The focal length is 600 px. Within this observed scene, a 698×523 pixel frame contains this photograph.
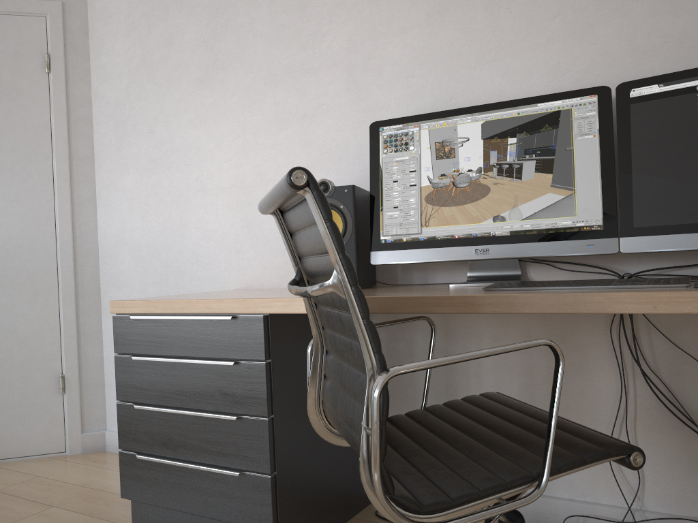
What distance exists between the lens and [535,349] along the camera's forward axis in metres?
1.85

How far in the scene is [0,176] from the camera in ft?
9.11

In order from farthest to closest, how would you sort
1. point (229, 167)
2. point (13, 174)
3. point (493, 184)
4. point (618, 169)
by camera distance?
1. point (13, 174)
2. point (229, 167)
3. point (493, 184)
4. point (618, 169)

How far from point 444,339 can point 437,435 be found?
70 cm

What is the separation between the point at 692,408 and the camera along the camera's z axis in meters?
1.64

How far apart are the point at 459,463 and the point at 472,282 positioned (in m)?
0.78

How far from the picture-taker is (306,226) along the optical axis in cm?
119

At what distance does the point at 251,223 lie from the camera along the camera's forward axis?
241cm

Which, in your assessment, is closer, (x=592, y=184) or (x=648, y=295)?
(x=648, y=295)

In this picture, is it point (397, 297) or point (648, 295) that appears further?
point (397, 297)

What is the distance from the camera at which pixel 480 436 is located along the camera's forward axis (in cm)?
126

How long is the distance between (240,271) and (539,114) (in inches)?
51.1

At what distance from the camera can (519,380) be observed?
1879 millimetres

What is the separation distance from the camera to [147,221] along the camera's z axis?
271 centimetres

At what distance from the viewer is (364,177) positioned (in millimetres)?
2143

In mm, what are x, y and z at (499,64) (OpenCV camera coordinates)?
(472, -617, 1890)

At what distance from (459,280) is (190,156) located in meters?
1.29

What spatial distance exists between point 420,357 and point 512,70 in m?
0.97

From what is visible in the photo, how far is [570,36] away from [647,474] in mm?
1281

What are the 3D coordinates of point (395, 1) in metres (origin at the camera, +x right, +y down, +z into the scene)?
(0.16, -0.89, 2.07)

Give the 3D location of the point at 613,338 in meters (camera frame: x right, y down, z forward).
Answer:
(0.76, 0.22, 1.74)

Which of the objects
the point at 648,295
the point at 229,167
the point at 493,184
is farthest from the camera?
the point at 229,167
